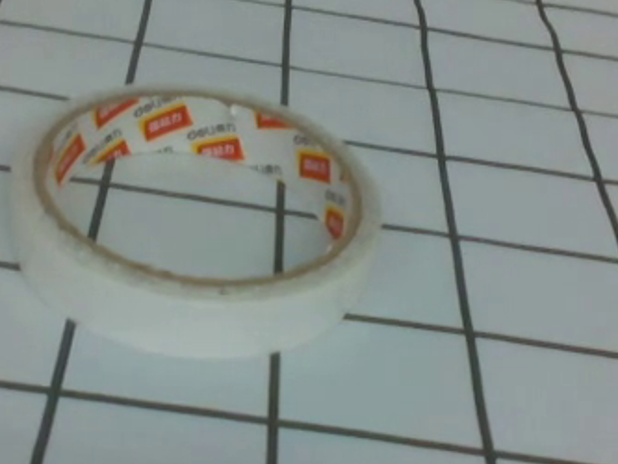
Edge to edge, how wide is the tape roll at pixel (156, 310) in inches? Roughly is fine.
4

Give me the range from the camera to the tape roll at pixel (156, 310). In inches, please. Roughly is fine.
10

